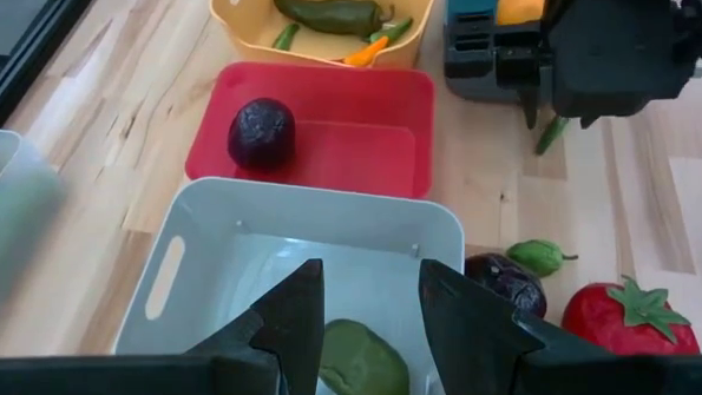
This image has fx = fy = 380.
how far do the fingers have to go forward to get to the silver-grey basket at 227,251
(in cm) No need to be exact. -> 19 centimetres
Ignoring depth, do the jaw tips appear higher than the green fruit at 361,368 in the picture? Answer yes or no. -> yes
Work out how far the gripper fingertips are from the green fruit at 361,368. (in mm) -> 146 millimetres
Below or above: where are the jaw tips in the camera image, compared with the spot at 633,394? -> above
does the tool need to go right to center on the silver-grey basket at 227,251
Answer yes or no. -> no
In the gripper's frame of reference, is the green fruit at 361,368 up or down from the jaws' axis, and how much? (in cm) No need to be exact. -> down 11 centimetres
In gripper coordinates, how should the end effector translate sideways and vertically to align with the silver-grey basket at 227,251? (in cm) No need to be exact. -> left 10 centimetres / down 8 centimetres
